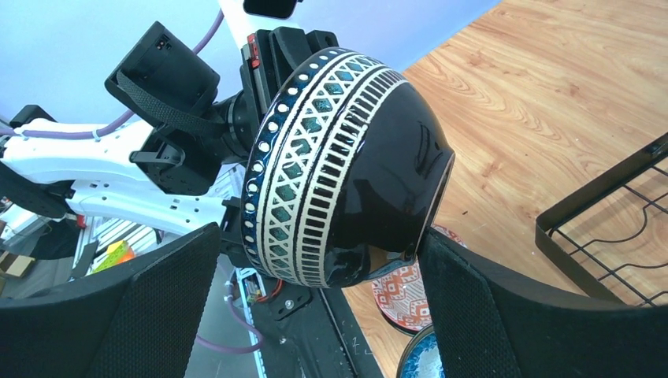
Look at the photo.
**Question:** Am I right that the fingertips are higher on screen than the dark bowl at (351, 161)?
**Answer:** No.

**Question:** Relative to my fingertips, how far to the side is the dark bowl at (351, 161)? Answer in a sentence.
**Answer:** I need to move sideways to line up with the dark bowl at (351, 161), and the move is 13 millimeters to the right.

